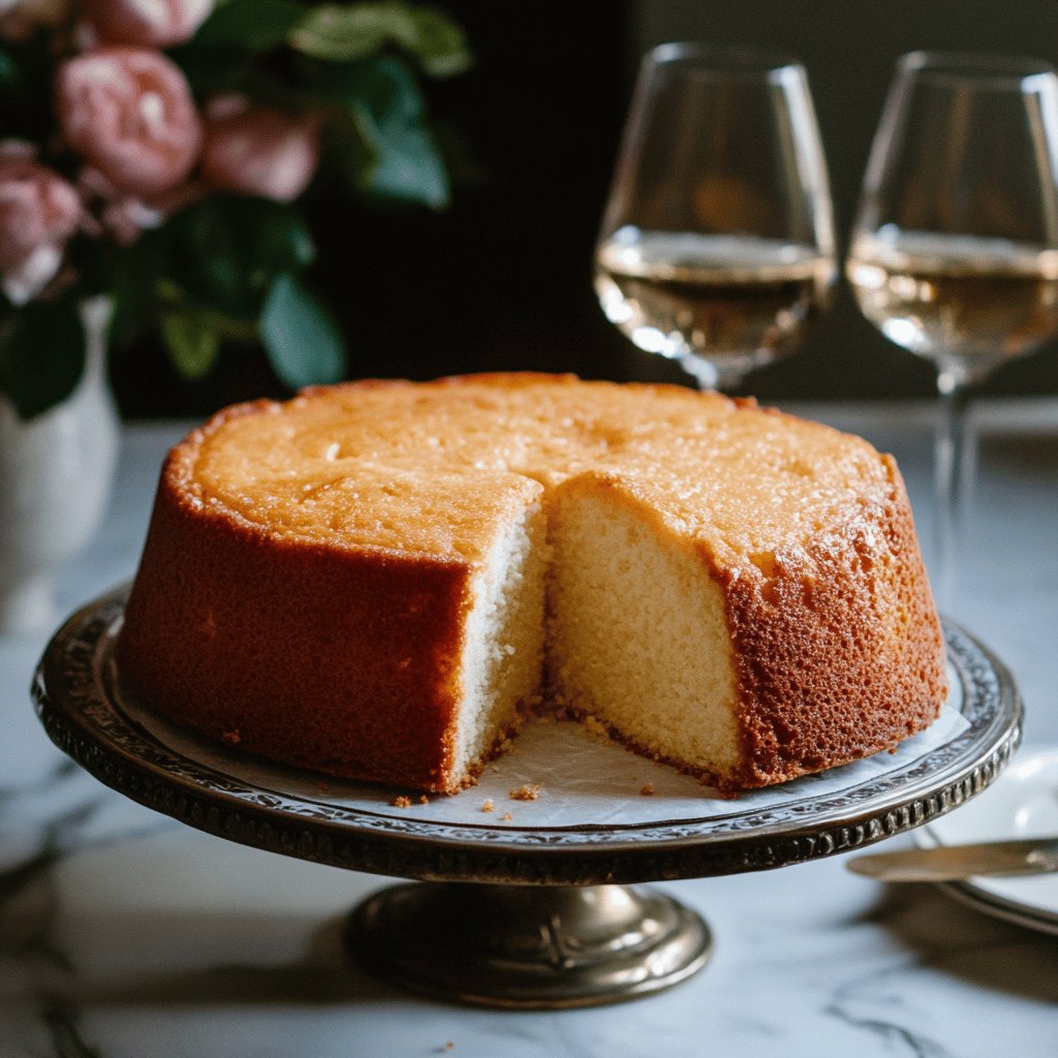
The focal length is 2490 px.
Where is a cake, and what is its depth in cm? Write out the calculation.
Position in the image: (530, 583)
Edges: (143, 570), (930, 596)
Span in pixels = sqrt((930 - 143)^2 + (596 - 570)^2) = 787 px
Physical span ≈ 22.7 cm
Distance from the camera = focal length * physical span / span in pixels = 2490 * 22.7 / 787 = 71.8 cm
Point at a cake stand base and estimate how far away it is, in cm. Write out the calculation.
Position in the image: (527, 942)
Edges: (349, 936), (711, 945)
Span in pixels = sqrt((711 - 349)^2 + (945 - 936)^2) = 362 px
Physical span ≈ 10.7 cm
Distance from the camera = focal length * physical span / span in pixels = 2490 * 10.7 / 362 = 73.6 cm
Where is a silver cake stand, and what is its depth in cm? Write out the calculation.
Position in the image: (522, 856)
Edges: (48, 730), (981, 789)
Span in pixels = sqrt((981 - 48)^2 + (789 - 730)^2) = 935 px
Physical span ≈ 25.9 cm
Distance from the camera = focal length * physical span / span in pixels = 2490 * 25.9 / 935 = 69.0 cm
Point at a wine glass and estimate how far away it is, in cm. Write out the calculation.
Position in the image: (718, 212)
Edges: (712, 386), (724, 50)
Span in pixels = sqrt((724 - 712)^2 + (386 - 50)^2) = 336 px
Physical span ≈ 12.4 cm
Distance from the camera = focal length * physical span / span in pixels = 2490 * 12.4 / 336 = 91.9 cm
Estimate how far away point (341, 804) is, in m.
0.663
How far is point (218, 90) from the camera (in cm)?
90.7
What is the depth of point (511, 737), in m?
0.729
